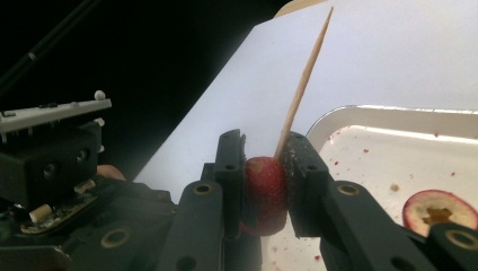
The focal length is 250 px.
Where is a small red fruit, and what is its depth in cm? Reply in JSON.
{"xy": [266, 183], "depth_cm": 8.8}
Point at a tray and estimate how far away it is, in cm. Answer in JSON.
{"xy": [403, 150], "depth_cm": 16.7}
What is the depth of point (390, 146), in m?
0.175
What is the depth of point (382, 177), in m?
0.165
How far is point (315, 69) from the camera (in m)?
0.298
